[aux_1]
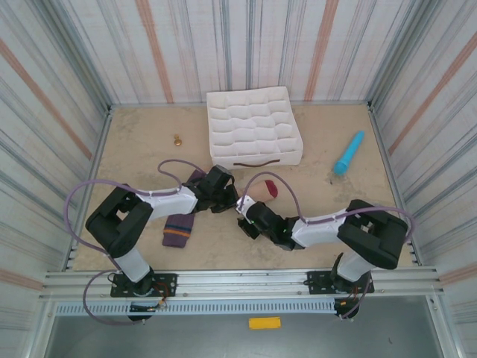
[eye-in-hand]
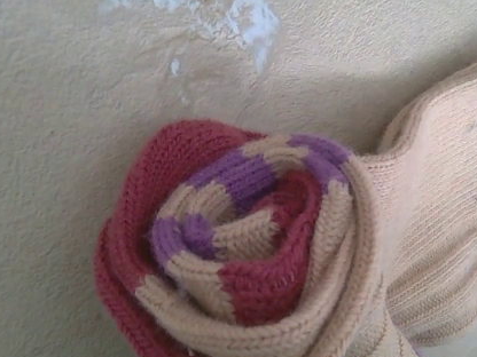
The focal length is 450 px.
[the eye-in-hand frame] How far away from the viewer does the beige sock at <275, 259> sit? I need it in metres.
~0.07 m

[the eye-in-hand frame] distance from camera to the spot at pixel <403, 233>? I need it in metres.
~0.12 m

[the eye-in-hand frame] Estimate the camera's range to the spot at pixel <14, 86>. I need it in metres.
~0.08 m

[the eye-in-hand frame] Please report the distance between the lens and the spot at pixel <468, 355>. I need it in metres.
~0.17 m

